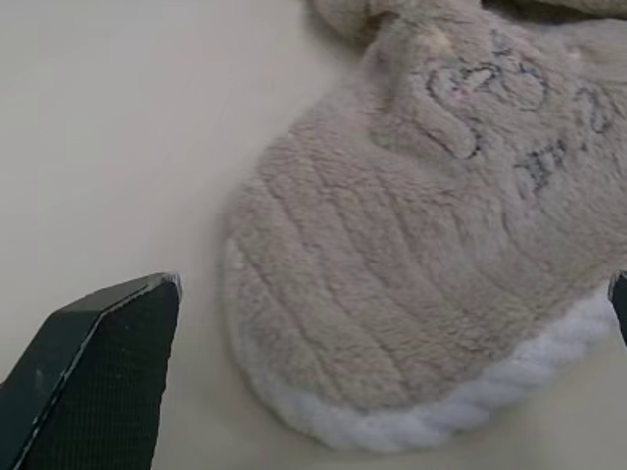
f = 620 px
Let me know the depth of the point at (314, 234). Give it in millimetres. 150 millimetres
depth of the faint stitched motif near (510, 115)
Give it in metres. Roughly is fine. 0.15 metres
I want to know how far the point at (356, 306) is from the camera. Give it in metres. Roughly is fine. 0.14 metres
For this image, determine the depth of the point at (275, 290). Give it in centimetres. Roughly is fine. 15 centimetres
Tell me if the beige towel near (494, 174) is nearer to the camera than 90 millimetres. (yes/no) No
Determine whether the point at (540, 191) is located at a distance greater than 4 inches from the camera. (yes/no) Yes
